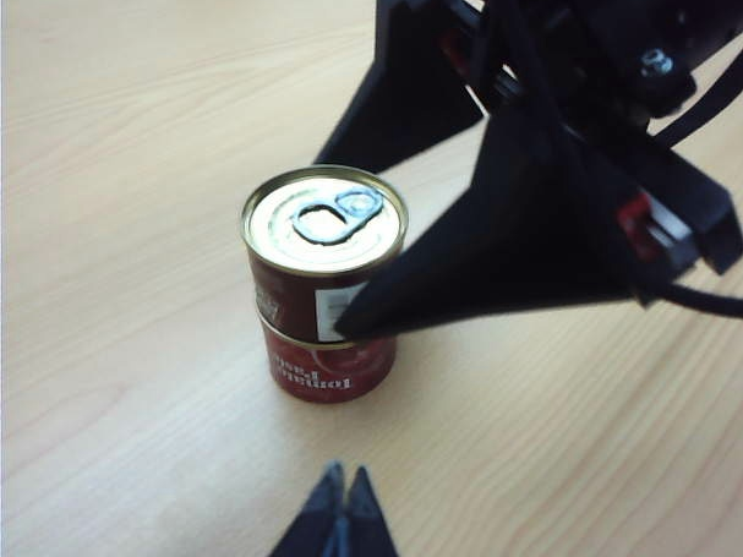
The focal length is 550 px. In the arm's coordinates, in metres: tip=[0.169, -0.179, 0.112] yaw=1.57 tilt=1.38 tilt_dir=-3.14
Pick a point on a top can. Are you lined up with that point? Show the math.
Top can: pixel (324, 258)
Where the gripper would land if lowered straight down: below the image
Offset right in the image ~ -0.016 m
Offset up in the image ~ 0.084 m
Image right, in the arm's axes = (cos(yaw), sin(yaw)) = (cos(1.57), sin(1.57)) = (0.001, 1.000)
Image up, in the arm's axes = (-sin(yaw), cos(yaw)) = (-1.000, 0.001)
Move = offset right * image right + offset up * image up = -0.016 * (0.001, 1.000) + 0.084 * (-1.000, 0.001) = (-0.084, -0.016) m
Goal = tip + move = (0.169, -0.179) + (-0.084, -0.016) = (0.085, -0.195) m
Distance to move = sqrt((-0.084)**2 + (-0.016)**2) = 0.086 m
Lined up (within 0.02 m)? 0.086 >= 0.02, so no
